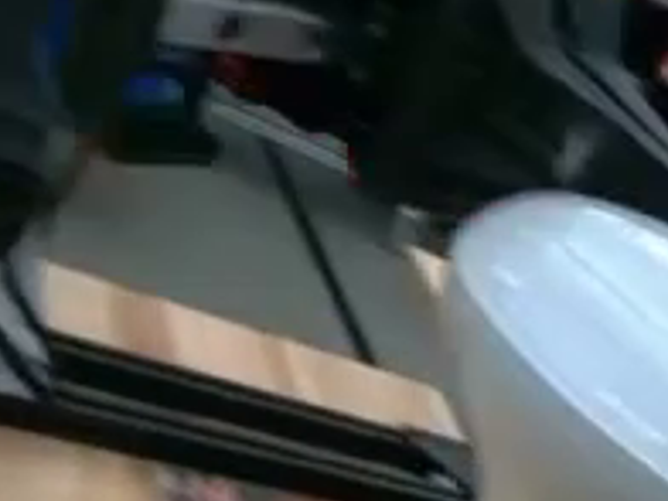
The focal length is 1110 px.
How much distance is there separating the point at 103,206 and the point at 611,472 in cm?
277.3

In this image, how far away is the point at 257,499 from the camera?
0.62 metres

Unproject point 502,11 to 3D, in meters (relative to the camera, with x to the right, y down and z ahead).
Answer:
(0.036, -0.050, 0.237)

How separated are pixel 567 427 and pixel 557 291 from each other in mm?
23

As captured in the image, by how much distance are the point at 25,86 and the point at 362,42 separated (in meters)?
0.32

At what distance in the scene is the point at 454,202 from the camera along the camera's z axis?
250 millimetres

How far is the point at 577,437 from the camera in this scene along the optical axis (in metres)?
0.12

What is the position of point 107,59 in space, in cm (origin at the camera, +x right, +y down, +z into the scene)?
(-3.9, -3.4, 22.2)

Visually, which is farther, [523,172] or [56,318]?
[56,318]

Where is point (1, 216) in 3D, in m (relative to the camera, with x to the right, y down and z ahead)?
(-0.142, -0.013, 0.543)

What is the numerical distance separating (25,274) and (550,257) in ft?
1.81

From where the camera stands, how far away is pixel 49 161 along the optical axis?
21.00 inches

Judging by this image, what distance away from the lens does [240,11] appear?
224 mm

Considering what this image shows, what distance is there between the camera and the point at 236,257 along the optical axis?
114.69 inches

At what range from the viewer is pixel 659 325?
0.14 m

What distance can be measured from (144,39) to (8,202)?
1.107 feet

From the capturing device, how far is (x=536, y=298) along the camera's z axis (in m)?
0.13

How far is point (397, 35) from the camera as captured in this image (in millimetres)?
243

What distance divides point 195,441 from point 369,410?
177 millimetres
